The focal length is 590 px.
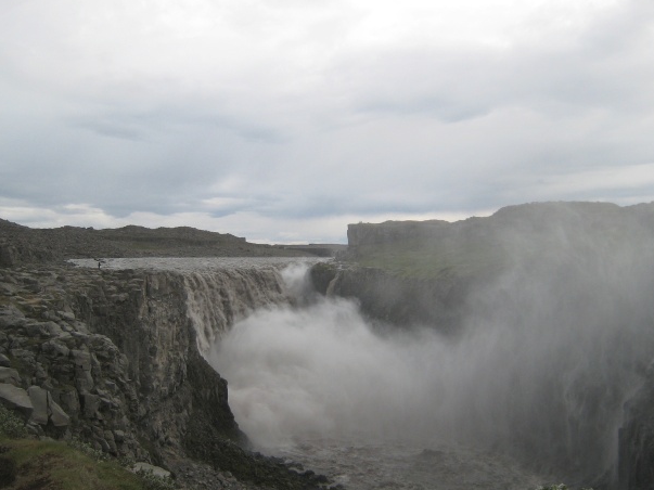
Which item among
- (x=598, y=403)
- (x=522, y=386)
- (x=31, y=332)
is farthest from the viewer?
(x=522, y=386)

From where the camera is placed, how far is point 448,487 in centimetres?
3211

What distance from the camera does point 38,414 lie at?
675 inches

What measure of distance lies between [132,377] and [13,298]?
6.80 meters

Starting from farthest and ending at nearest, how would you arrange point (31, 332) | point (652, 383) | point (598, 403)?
1. point (598, 403)
2. point (652, 383)
3. point (31, 332)

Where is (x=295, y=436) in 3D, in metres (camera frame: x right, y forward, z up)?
(-2.12, 39.66, -12.91)

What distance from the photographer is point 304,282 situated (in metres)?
74.1

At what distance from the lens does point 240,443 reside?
3560 centimetres

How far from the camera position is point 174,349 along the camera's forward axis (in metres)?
34.2

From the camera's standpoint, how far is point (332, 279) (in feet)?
245

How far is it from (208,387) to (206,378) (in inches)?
22.3

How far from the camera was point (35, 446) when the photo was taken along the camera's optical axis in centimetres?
1431

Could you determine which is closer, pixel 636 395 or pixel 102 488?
pixel 102 488

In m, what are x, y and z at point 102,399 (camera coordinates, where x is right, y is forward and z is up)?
(-7.64, 20.04, -5.27)

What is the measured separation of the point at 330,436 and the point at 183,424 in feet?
39.5

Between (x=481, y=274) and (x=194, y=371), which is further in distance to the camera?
(x=481, y=274)

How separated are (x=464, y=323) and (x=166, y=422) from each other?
29869 mm

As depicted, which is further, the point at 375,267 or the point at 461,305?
the point at 375,267

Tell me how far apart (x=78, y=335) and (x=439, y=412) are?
30.4m

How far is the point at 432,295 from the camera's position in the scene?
5880cm

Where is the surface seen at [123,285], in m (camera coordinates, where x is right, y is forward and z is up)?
(-10.75, 31.20, -2.16)

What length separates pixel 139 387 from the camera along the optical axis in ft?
93.5

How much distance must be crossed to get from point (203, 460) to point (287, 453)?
761cm
